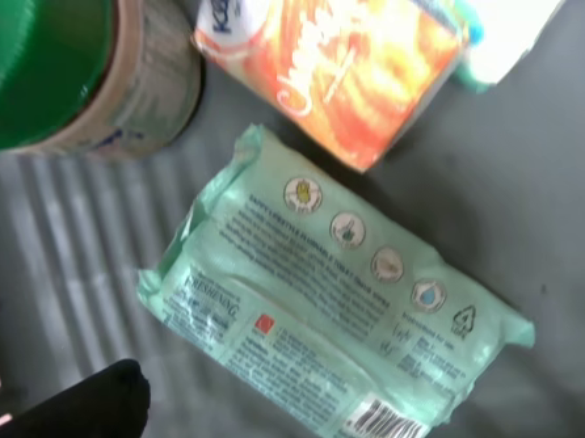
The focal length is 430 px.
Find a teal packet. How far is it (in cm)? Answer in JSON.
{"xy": [311, 294], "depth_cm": 14.5}
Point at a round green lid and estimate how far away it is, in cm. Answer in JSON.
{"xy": [19, 50], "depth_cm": 7.9}
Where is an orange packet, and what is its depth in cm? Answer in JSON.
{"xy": [348, 60], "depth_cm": 12.5}
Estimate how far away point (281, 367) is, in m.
0.146
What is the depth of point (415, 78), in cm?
12.3
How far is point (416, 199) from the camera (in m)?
0.163
